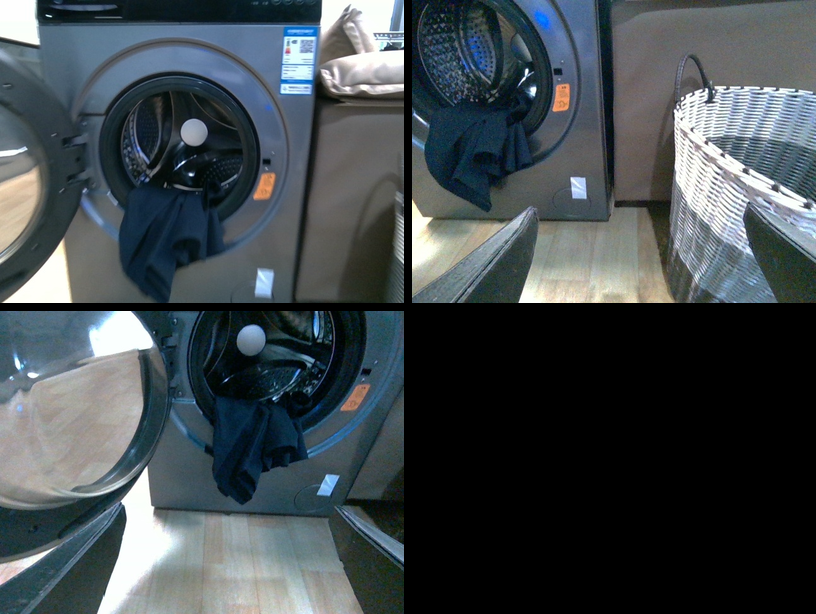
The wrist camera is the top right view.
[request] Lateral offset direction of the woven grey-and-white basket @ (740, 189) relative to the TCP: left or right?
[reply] right
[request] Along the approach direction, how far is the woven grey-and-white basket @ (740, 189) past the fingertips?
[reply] 15.0 centimetres
